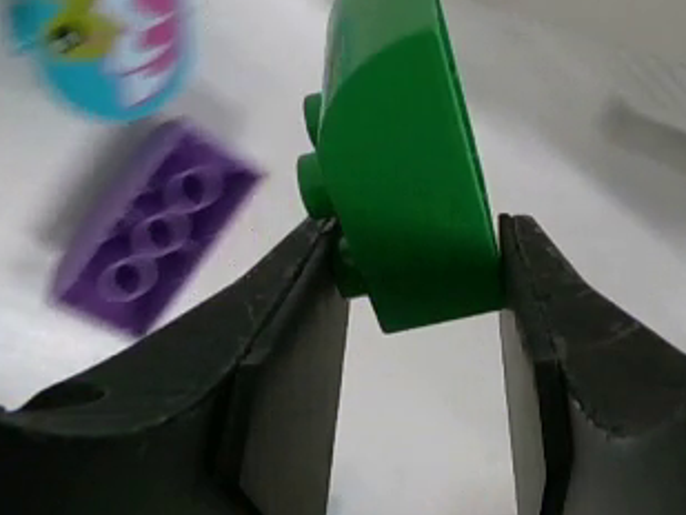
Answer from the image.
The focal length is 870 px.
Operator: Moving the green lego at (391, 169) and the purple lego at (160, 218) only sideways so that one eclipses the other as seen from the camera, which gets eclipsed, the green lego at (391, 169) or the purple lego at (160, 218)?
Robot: The purple lego.
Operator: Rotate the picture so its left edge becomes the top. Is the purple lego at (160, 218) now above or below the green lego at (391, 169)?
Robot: Above.
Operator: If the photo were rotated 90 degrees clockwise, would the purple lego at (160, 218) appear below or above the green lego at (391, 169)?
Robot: Above.
